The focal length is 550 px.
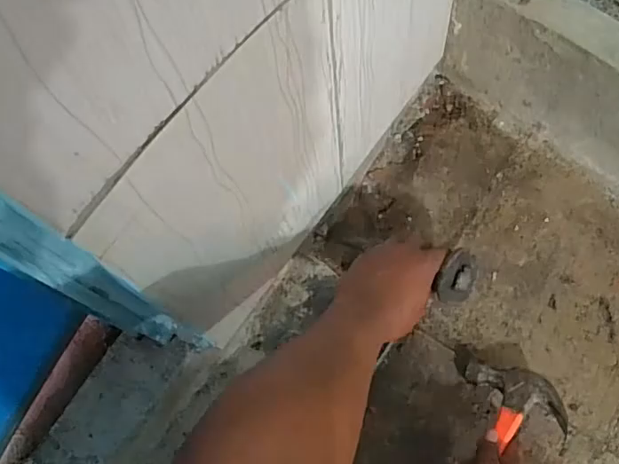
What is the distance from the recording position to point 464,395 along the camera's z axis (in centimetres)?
61.5

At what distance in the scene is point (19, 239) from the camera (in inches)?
11.97

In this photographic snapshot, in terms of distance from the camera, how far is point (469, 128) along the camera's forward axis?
2.449ft

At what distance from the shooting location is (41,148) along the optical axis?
0.710 feet

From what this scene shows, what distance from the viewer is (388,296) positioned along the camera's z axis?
468mm

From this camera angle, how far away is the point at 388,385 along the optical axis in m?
0.63

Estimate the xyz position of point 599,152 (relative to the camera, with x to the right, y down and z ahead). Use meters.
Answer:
(0.393, -0.107, 0.664)

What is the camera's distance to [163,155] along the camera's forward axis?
300 mm

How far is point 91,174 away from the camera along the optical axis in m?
0.26

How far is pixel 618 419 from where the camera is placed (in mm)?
579
